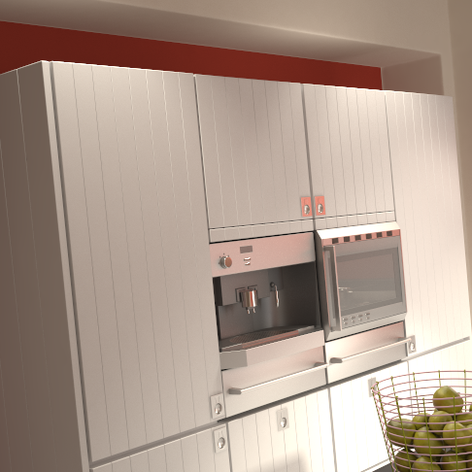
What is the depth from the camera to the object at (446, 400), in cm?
219.3
